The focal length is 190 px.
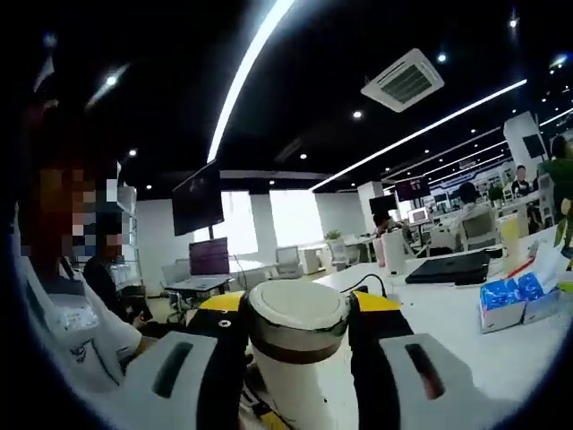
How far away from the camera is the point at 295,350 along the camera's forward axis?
0.073m

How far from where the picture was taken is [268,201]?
536.4 centimetres

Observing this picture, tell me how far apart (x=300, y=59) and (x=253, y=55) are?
0.697 m

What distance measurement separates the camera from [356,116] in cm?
283.1

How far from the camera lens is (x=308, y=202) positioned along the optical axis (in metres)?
5.784

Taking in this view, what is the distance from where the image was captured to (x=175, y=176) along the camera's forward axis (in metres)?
3.555

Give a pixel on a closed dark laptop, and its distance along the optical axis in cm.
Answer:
[448,267], 52.1 cm

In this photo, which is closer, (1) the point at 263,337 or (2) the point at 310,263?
(1) the point at 263,337

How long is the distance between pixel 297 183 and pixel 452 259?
16.578 ft

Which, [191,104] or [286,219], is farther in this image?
[286,219]

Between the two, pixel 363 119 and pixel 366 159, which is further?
pixel 366 159

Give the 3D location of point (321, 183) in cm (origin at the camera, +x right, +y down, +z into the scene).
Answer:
(76.1, -77.3, 559.1)

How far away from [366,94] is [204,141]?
2.670 metres

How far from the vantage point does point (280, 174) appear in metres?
4.767

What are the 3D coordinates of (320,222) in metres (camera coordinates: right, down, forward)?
(0.719, 0.412, 5.717)

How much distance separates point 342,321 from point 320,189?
5.910m

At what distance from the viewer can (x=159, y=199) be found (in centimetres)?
395.4

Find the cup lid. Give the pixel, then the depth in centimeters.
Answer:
[297, 321], 7.8 centimeters

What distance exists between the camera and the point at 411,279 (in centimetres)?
59.7
